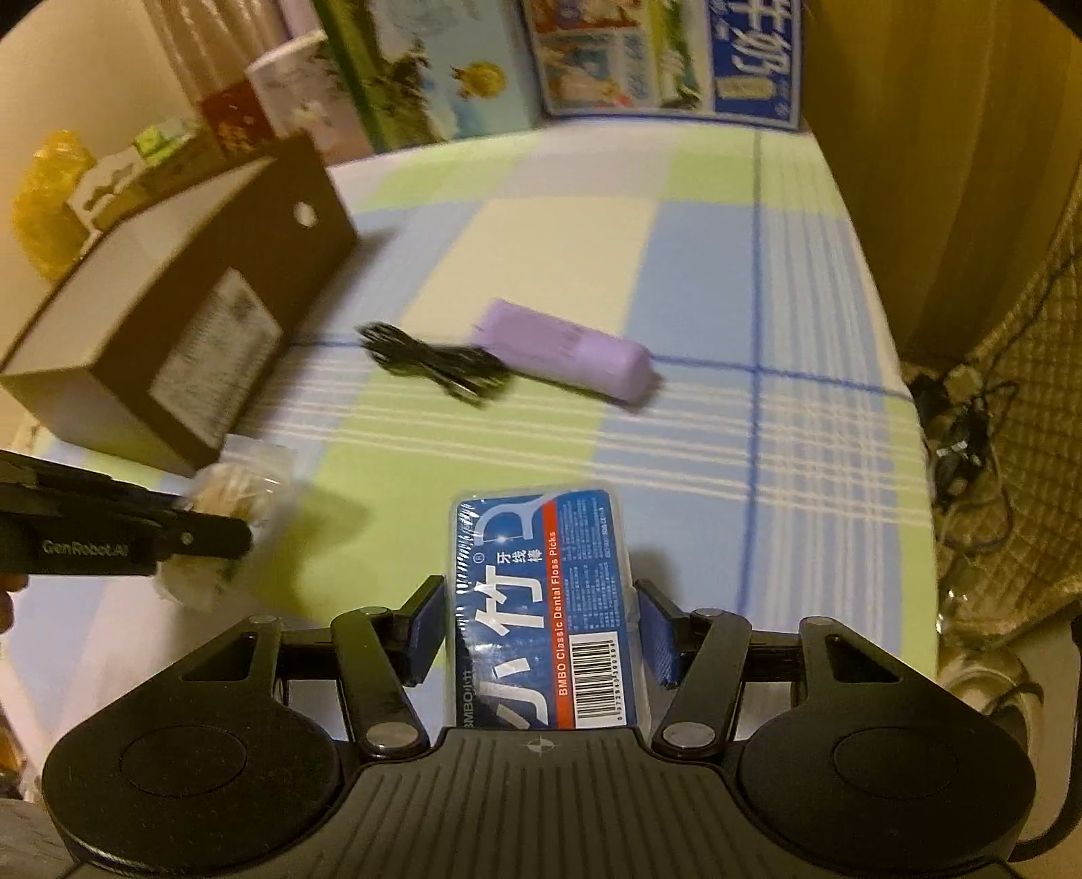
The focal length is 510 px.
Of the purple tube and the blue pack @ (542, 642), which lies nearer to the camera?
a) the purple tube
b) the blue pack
b)

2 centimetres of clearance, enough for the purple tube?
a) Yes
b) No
b)

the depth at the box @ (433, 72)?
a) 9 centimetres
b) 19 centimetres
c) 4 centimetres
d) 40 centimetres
d)

